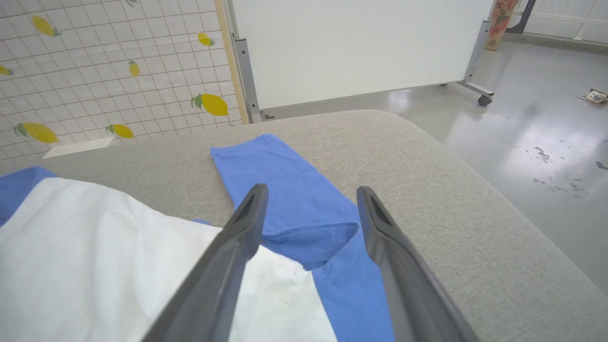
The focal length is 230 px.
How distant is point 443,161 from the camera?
0.318 metres

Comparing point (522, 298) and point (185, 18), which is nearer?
point (522, 298)

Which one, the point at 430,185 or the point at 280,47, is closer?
the point at 430,185

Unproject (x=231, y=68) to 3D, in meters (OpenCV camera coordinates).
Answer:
(-0.247, -0.343, 0.789)

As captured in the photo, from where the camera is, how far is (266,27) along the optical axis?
907 mm

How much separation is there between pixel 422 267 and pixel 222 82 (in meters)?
0.870

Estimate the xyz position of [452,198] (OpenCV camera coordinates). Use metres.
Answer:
(0.164, 0.032, 0.260)

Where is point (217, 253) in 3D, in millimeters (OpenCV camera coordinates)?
(-27, 26, 71)

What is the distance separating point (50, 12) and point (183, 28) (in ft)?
1.121

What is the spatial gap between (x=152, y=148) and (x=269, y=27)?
2.513 feet

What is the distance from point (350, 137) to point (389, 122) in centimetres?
9.8

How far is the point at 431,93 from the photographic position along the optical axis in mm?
1392

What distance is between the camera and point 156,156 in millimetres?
339

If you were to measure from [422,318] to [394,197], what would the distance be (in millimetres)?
214

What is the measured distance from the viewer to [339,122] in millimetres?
414

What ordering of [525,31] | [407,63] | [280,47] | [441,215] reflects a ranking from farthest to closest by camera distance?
[525,31], [407,63], [280,47], [441,215]

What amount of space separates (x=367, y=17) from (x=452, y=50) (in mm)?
516

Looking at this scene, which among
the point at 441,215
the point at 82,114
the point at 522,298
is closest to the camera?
the point at 522,298

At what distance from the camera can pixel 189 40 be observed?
0.711 meters

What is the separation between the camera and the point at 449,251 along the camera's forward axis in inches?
8.20

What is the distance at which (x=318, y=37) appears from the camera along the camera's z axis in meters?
0.975

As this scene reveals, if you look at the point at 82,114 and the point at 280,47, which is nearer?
the point at 82,114

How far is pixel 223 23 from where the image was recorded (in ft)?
2.322
